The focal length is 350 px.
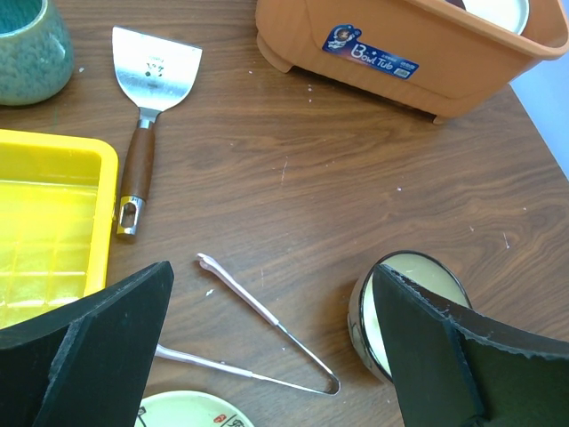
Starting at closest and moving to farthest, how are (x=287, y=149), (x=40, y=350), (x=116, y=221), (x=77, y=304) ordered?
(x=40, y=350) → (x=77, y=304) → (x=116, y=221) → (x=287, y=149)

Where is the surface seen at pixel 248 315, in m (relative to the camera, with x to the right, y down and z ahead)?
(-0.040, 0.094, 0.329)

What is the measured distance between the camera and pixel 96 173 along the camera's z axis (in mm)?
301

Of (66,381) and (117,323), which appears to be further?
(117,323)

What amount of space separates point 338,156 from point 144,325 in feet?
1.175

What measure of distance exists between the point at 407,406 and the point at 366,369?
0.859 ft

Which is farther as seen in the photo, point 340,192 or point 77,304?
point 340,192

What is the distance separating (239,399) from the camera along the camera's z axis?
0.300 metres

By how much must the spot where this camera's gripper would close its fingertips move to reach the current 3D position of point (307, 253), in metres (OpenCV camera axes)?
(0.027, 0.015, 0.227)

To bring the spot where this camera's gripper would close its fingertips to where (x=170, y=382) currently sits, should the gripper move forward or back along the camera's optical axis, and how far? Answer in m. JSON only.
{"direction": "forward", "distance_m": 0.138}

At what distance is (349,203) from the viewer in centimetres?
41.9

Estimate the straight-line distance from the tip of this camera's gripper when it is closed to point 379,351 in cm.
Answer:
19.1

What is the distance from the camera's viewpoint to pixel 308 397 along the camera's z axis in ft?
1.050

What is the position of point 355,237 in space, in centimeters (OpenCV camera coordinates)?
(7.5, 2.5, 40.3)

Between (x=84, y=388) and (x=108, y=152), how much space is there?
23.6 centimetres

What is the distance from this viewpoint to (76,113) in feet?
1.135

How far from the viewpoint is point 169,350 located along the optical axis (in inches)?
11.07

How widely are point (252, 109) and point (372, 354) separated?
301mm

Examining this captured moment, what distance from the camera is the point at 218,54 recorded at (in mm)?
436

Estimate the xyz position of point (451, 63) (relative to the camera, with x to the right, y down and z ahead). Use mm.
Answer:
(191, -181, 408)

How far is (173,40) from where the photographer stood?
0.421m

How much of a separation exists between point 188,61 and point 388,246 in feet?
1.022

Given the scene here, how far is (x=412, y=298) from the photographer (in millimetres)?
105

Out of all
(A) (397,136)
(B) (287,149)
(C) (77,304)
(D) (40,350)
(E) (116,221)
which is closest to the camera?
(D) (40,350)

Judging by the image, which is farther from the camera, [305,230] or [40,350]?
[305,230]

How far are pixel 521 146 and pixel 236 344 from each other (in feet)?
1.888

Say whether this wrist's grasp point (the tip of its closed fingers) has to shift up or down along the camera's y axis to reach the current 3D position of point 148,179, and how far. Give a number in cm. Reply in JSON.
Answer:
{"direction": "up", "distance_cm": 6.0}
